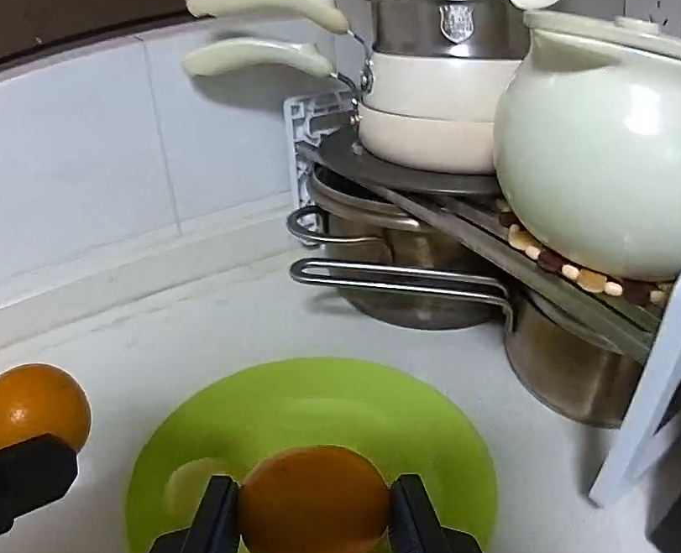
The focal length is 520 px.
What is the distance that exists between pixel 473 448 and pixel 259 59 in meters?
0.341

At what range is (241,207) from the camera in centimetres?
53.1

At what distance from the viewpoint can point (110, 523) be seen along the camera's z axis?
0.274 meters

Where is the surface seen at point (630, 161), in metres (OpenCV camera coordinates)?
(0.130, -0.056, 0.205)

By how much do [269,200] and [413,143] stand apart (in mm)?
218

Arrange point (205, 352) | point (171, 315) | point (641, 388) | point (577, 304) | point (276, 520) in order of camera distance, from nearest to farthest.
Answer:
point (276, 520) → point (641, 388) → point (577, 304) → point (205, 352) → point (171, 315)

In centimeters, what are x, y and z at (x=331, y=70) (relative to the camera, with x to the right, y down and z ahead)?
(-0.6, -17.2, 40.9)

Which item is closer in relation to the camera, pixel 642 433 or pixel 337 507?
pixel 337 507

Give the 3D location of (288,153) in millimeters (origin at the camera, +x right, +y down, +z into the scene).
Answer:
(-53, -128, 527)

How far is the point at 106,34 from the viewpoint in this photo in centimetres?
43.7

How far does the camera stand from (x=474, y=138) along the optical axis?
34.7 cm

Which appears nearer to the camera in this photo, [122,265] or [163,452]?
[163,452]

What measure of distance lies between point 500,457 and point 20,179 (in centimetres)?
45.5

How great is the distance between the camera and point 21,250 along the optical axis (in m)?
0.429

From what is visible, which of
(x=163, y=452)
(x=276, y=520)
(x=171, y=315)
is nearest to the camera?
(x=276, y=520)

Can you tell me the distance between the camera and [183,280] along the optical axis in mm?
514

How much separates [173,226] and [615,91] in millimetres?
420

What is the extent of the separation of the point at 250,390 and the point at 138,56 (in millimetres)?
309

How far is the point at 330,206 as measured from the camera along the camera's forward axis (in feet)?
1.318

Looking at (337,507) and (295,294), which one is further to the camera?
(295,294)

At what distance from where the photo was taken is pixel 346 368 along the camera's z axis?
1.198ft

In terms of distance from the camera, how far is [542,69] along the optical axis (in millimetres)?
231

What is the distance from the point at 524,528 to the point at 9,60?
22.73 inches
